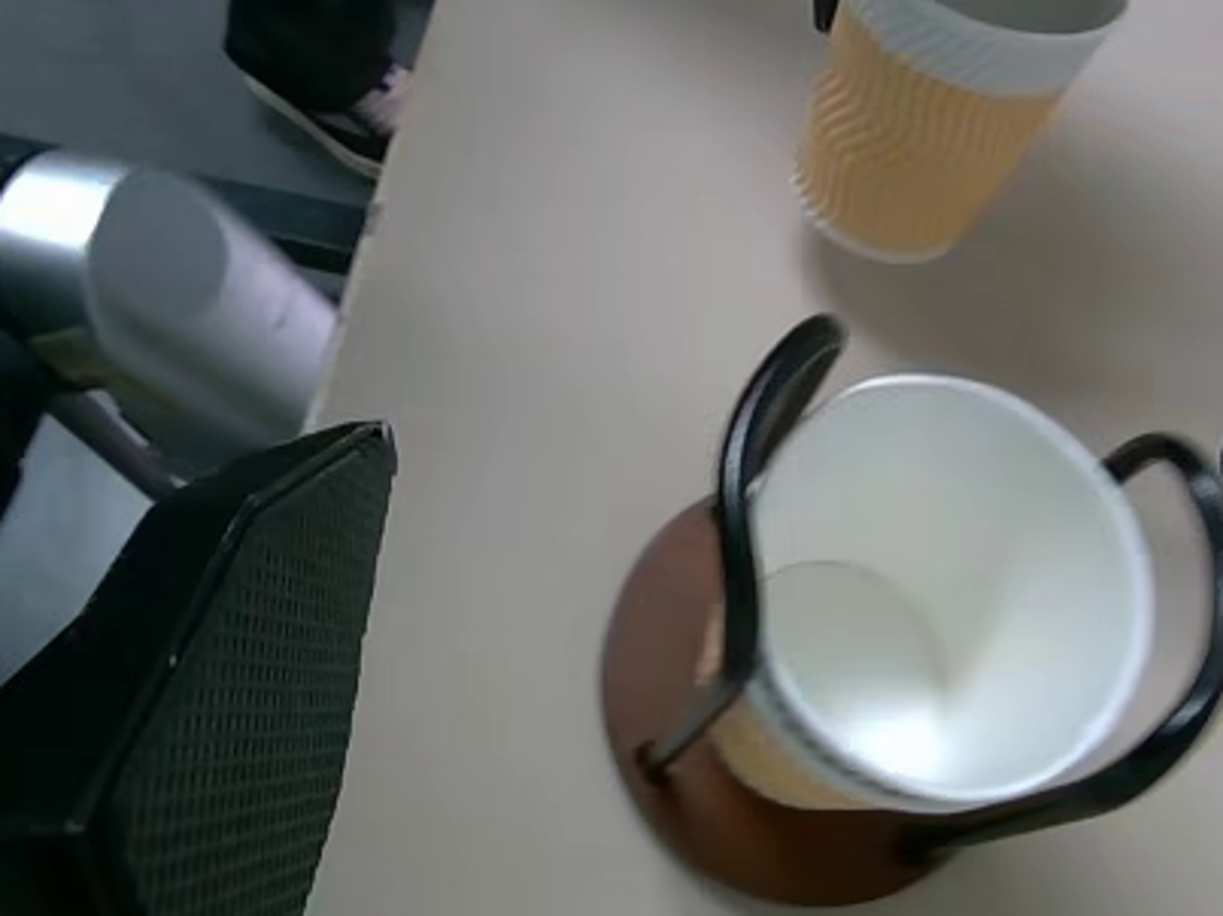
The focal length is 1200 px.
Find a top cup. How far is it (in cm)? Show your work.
Position in the image: (957, 53)
Endpoints: (840, 2), (1032, 136)
Apparent size = sqrt((1032 - 840)^2 + (136 - 2)^2) = 234 px
True size: about 6.0 cm
Depth = focal length * true size / apparent size = 1200 * 6.0 / 234 = 30.8 cm
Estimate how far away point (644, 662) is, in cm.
29.7
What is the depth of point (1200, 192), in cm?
40.1
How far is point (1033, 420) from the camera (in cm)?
23.1
